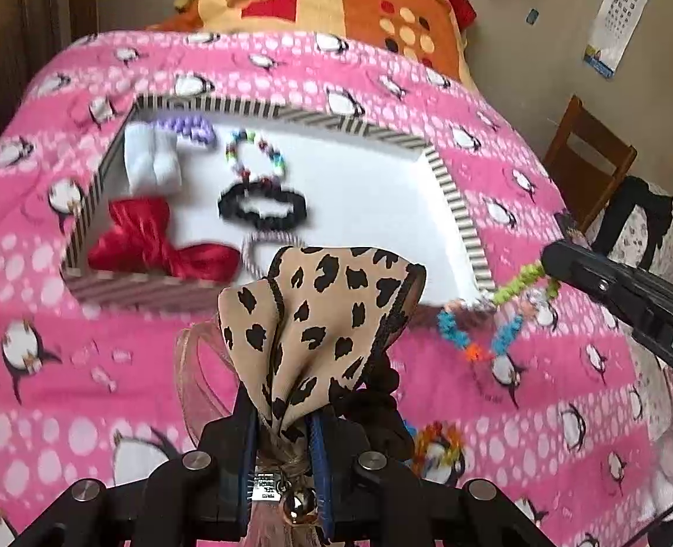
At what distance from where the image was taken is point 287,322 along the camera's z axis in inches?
3.99

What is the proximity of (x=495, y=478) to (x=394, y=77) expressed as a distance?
54.0 centimetres

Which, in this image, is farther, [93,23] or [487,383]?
[93,23]

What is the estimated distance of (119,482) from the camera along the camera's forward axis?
0.154 metres

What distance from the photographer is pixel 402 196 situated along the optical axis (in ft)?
1.243

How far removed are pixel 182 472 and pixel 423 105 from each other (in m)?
0.557

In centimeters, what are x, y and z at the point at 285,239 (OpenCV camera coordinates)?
(-4.0, -2.7, 28.4)

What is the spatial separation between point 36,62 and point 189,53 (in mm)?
362

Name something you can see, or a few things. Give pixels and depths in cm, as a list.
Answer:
- black scrunchie (262, 208): 30.2 cm
- striped tray (456, 205): 35.5 cm
- leopard-print bow (321, 311): 10.1 cm

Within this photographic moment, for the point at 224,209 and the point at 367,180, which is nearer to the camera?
the point at 224,209

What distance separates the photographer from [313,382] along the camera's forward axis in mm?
96

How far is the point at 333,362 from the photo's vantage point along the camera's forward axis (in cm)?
9.8

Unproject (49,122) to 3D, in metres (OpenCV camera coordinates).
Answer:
(-0.295, -0.175, 0.273)

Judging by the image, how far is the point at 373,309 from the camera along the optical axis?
0.100 m

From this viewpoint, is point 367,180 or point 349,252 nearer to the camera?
point 349,252

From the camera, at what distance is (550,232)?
477mm

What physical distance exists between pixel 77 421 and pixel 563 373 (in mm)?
436

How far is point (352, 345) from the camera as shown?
9.8 cm
